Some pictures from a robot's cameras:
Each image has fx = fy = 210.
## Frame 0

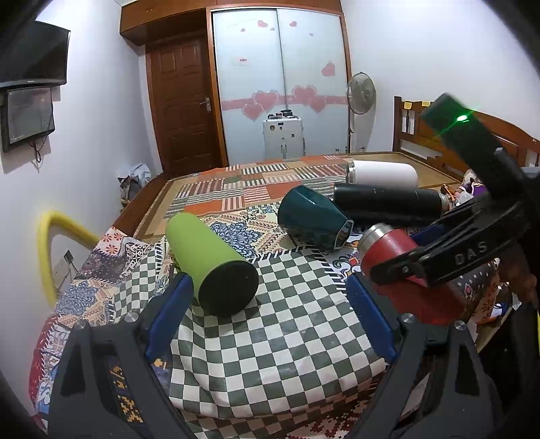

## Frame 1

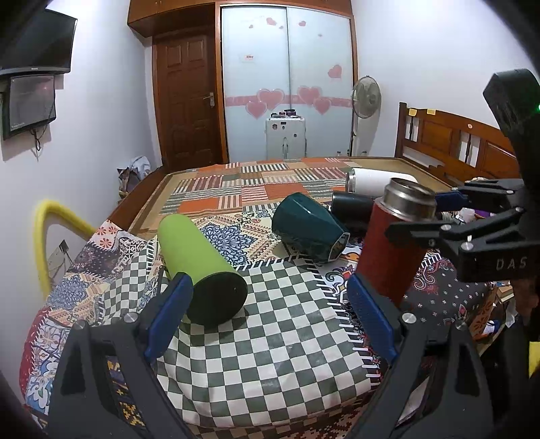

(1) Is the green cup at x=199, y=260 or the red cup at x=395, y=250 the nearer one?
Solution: the red cup
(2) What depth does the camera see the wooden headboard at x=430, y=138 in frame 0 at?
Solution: 113.2cm
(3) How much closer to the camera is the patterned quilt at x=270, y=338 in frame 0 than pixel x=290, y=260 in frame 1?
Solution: 10.3cm
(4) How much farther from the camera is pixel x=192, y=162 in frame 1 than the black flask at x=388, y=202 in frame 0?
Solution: 236.3cm
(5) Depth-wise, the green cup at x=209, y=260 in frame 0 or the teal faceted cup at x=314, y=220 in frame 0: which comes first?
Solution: the green cup
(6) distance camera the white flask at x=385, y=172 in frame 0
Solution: 32.0cm
